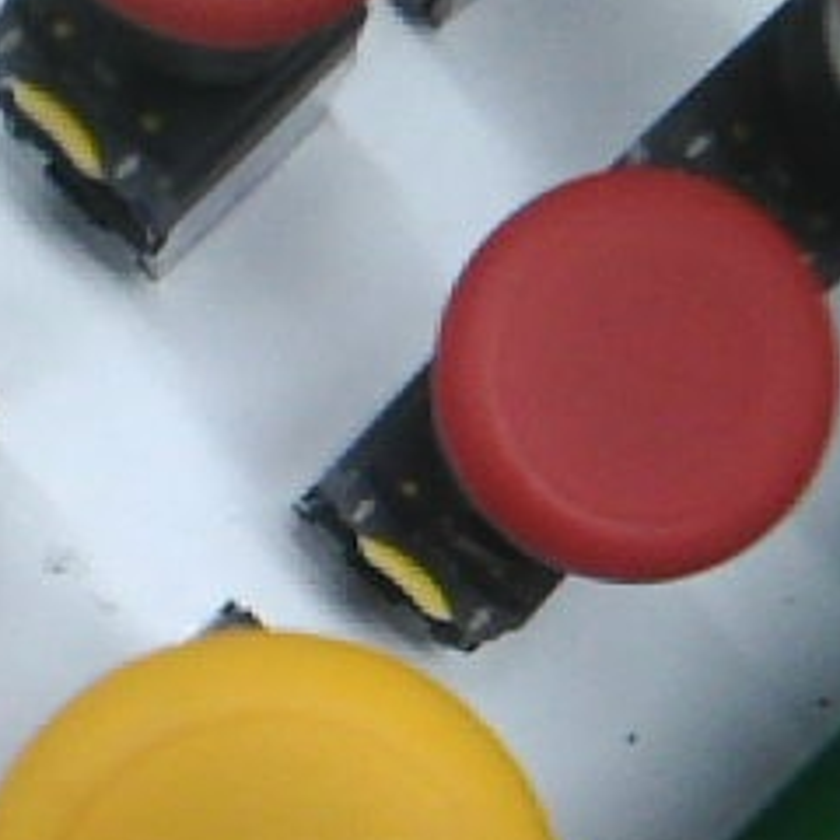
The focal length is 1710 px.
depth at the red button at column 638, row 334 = 15.8 centimeters
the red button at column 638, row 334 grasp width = 3.7 centimeters
